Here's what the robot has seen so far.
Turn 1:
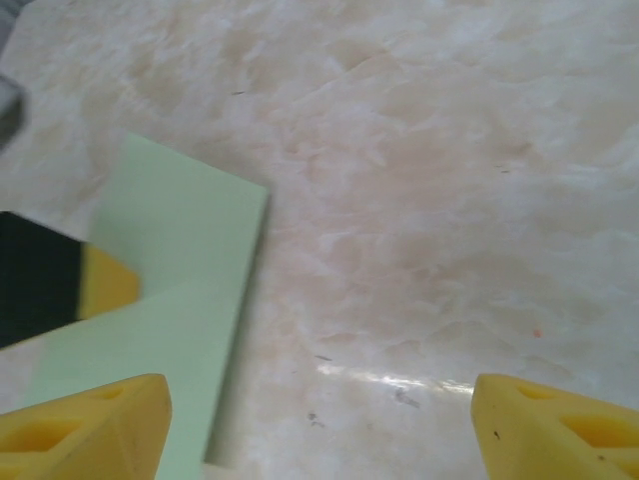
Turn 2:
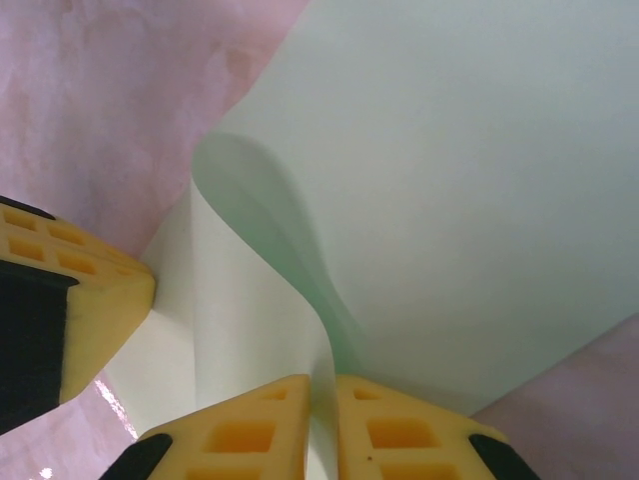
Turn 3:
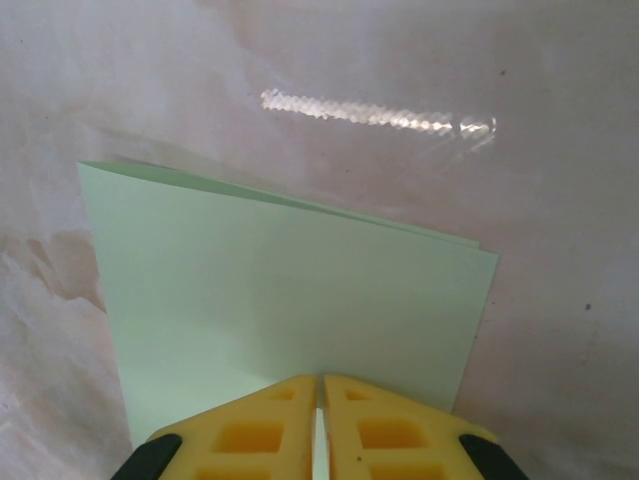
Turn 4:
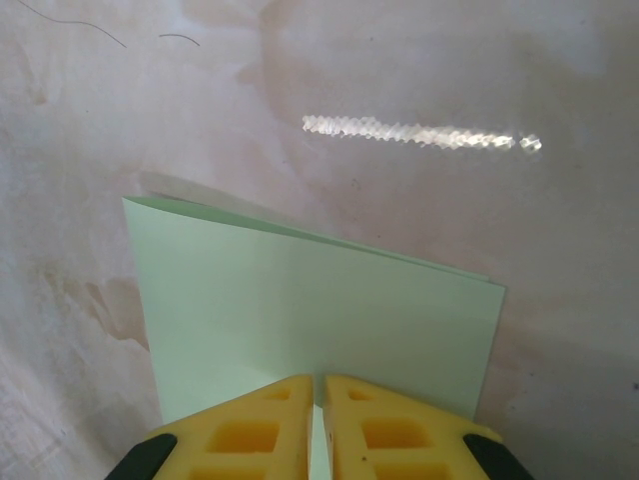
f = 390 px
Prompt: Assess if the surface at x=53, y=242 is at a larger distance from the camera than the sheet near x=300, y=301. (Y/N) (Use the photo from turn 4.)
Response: Y.

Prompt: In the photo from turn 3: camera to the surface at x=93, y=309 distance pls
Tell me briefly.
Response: Maybe 128mm.

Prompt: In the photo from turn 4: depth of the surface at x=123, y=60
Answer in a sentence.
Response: Its depth is about 101mm.

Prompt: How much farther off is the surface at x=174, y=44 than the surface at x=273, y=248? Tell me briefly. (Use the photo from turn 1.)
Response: Approximately 130mm.

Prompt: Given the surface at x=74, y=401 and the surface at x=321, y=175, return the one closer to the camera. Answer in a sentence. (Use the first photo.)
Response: The closer one is the surface at x=74, y=401.

